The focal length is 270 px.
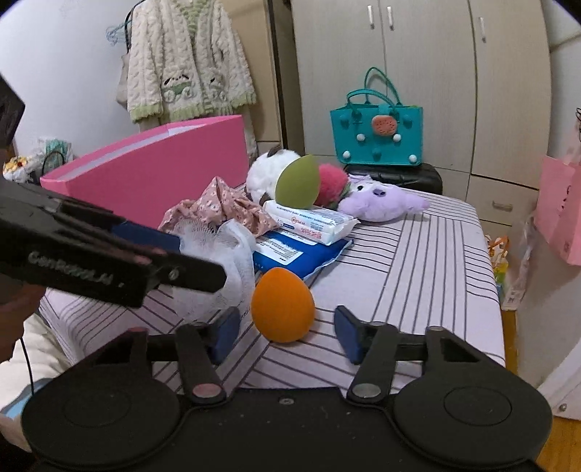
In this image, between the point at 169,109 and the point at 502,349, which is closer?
the point at 502,349

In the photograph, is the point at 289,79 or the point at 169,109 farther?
the point at 289,79

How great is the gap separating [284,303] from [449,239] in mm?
210

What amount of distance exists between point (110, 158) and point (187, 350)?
461 mm

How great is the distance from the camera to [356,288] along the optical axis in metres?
0.21

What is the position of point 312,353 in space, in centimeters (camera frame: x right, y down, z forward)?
(1.7, 6.3, 16.0)

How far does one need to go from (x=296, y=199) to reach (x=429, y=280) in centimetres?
13.8

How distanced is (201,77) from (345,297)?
1.10 meters

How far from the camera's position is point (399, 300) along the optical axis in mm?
190

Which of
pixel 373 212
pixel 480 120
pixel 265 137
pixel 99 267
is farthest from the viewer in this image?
pixel 265 137

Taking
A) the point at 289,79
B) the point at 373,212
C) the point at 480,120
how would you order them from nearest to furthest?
the point at 373,212, the point at 480,120, the point at 289,79

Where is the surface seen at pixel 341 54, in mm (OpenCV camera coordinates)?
(212, -753, 813)

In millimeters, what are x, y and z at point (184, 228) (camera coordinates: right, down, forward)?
(-79, -19, 201)

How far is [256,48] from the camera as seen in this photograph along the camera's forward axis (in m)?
1.00

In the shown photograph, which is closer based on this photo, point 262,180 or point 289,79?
point 262,180

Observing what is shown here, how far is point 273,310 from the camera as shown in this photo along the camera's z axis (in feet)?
0.48

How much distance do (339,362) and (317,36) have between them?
111.6 centimetres

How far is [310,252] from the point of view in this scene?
0.22m

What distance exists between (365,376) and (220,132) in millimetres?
371

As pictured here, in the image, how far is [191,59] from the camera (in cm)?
83.6

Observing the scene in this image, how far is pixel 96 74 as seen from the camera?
0.97 m

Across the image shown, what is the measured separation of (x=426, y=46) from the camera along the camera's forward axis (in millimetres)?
661

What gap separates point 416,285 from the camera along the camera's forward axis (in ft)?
0.66
